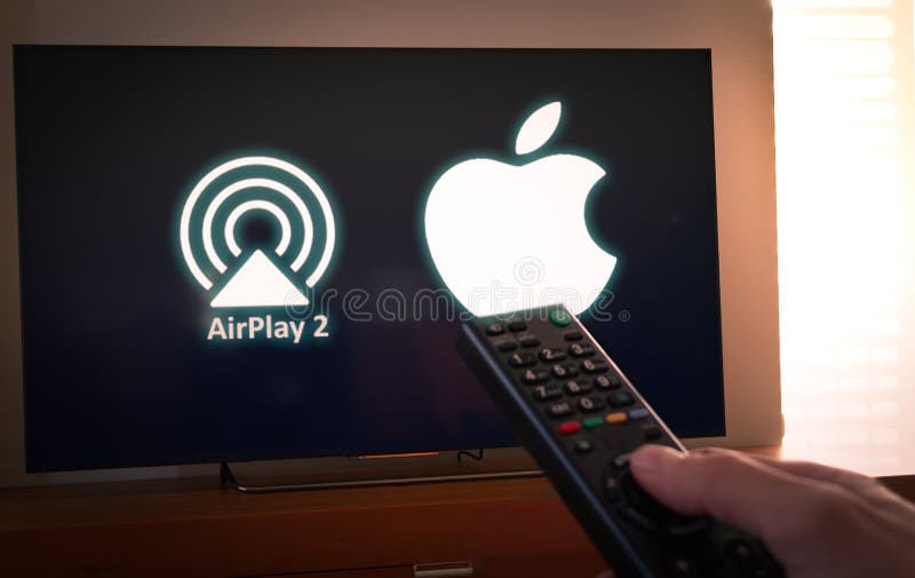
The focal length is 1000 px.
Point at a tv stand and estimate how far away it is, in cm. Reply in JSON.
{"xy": [391, 476], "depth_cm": 172.7}
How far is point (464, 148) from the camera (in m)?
1.738
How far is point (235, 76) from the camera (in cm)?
169.9
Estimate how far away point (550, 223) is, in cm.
175.1
